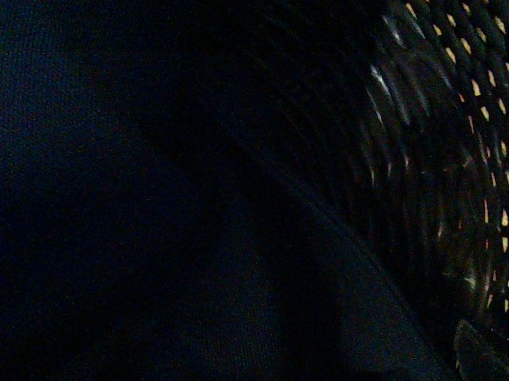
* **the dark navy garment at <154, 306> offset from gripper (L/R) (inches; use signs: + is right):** -1.3
